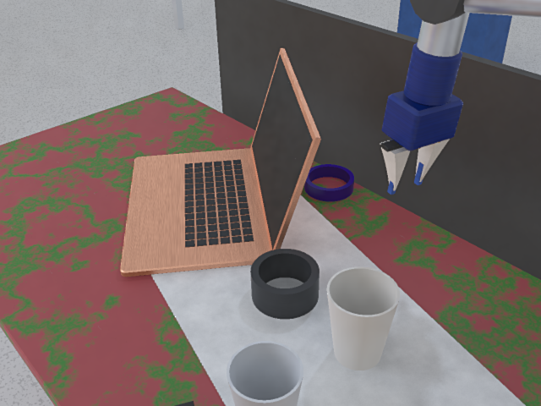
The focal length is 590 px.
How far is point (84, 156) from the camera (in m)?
1.227
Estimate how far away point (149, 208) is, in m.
1.040
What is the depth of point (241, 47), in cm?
149.3
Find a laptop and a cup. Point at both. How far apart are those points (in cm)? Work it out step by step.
Laptop: at (223, 192), depth ≈ 107.7 cm
Cup: at (356, 330), depth ≈ 70.0 cm
Difference in the image plane ≈ 25.3 cm
Depth difference = 107.7 - 70.0 = 37.7 cm
Straight-line distance = √(difference in the image plane² + depth difference²) = √(25.3² + 37.7²) = 45.4 cm
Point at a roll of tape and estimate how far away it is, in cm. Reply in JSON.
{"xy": [285, 298], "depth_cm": 80.7}
